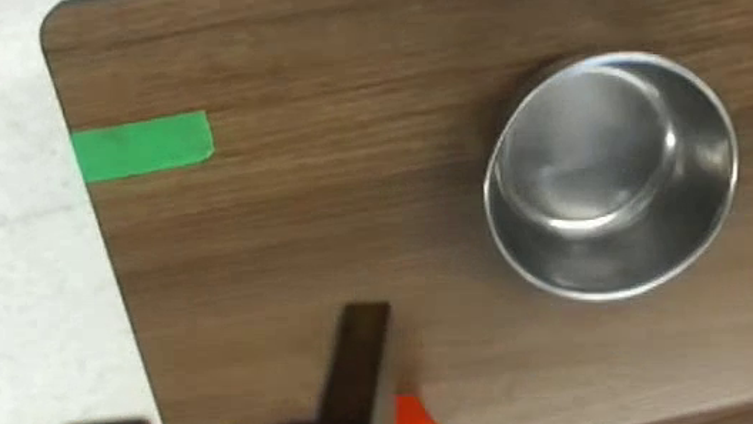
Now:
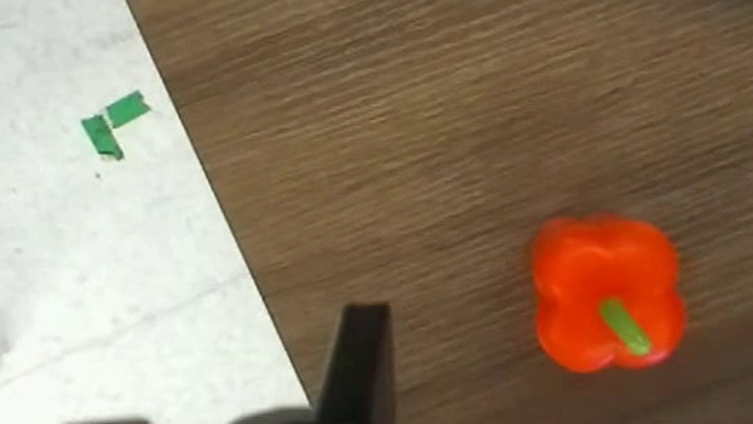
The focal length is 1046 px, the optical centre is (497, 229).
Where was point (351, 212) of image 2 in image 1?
[234, 372]
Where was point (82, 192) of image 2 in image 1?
out of view
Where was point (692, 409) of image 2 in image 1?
out of view
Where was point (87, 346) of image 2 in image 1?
out of view
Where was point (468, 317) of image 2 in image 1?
out of view
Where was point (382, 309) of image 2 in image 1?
on the gripper
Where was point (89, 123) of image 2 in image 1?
out of view
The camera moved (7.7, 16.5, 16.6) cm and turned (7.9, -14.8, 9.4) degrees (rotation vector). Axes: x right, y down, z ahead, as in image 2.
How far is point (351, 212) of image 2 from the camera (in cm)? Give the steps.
Same point in image 1: (234, 372)
Lens distortion: small
With the camera's turn undone = (234, 372) rotated by (-7.9, 14.8, -9.4) degrees = (544, 536)
Parallax in y = 536 − 212 = 324 px
Pixels from centre = 536 − 229 = 307 px
Depth = (focal length × move down − pixels from centre × move ahead) / parallax = (1046 × 16.5 − 307 × 16.6) / 324 = (17259 − 5096.2) / 324 = 12162.8 / 324 = 37.5 cm
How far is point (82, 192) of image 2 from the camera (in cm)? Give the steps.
Same point in image 1: out of view, so can't triangulate
Estimated depth ≈ 106.3 cm
